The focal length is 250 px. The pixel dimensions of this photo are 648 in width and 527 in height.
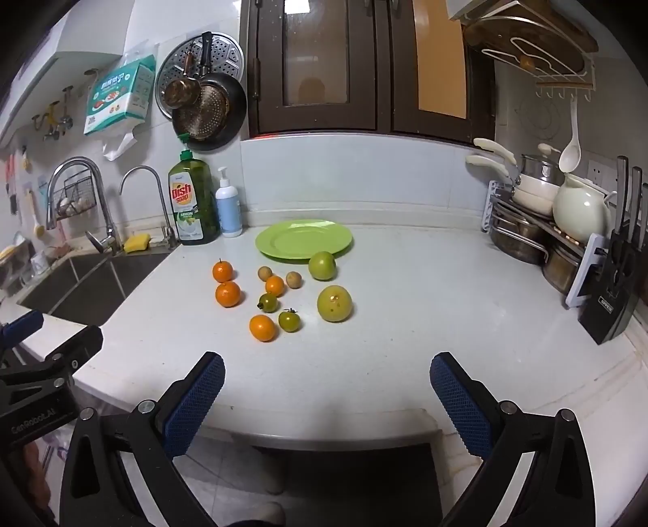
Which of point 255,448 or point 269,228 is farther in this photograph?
point 269,228

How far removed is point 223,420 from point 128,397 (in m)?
0.144

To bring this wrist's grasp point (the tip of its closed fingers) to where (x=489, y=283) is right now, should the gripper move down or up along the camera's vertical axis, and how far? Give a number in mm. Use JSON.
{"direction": "up", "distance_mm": 28}

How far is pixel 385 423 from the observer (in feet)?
0.709

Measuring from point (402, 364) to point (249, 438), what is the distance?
19.5 cm

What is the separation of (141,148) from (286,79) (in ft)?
1.631

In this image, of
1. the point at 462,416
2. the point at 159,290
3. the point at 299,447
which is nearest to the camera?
the point at 462,416

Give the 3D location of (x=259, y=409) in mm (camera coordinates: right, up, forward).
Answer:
(-72, -138, 232)

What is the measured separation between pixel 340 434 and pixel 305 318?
181 mm

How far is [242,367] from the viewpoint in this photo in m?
0.278

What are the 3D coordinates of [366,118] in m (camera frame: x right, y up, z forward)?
(0.110, 0.448, 0.591)

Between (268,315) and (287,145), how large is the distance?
456 millimetres

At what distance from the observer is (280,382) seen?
262 millimetres

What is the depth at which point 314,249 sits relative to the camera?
21.14 inches

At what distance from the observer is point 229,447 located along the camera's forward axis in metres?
0.217

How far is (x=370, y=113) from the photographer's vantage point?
0.582 m

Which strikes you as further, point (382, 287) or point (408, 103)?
point (408, 103)

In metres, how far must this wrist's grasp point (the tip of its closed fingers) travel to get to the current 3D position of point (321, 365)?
0.170

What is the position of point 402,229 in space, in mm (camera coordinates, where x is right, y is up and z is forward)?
(206, 134, 654)

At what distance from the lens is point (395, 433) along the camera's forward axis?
0.205 metres

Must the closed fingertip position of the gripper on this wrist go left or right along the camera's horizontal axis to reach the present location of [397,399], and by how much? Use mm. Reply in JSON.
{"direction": "right", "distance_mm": 75}

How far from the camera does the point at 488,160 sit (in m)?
0.512

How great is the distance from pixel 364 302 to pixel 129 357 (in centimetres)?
37.9

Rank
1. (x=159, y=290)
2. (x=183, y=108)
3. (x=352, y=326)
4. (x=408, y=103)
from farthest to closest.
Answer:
(x=408, y=103) → (x=183, y=108) → (x=159, y=290) → (x=352, y=326)

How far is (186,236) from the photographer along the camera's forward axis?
57.8 centimetres

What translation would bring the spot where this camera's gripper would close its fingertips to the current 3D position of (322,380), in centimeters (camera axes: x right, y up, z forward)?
(-0.7, -7.8, 13.7)

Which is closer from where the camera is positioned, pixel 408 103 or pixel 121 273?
pixel 408 103
